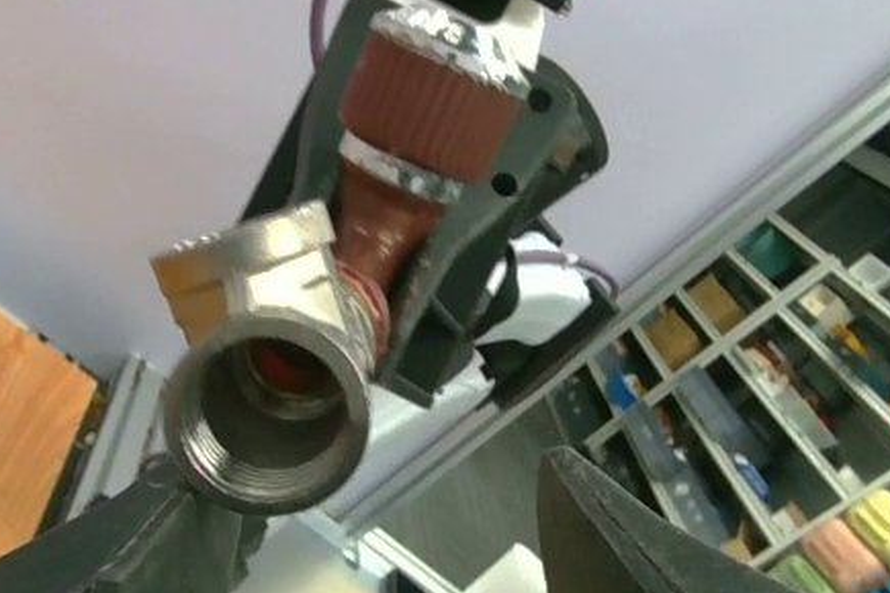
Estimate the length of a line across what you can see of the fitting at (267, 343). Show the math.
Physical size: about 3.9 cm
Opposite edges: (258, 219), (280, 513)
Size in the image = sqrt((280 - 258)^2 + (513 - 219)^2) = 295 px
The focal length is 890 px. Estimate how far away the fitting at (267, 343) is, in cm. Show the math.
Distance from the camera = focal length * physical size / size in the image = 890 * 3.9 / 295 = 11.8 cm
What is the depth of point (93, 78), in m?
0.737
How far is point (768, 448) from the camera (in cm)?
452.3
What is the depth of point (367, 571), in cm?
93.7
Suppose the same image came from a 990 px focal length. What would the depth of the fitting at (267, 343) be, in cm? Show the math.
Distance from the camera = focal length * physical size / size in the image = 990 * 3.9 / 295 = 13.1 cm
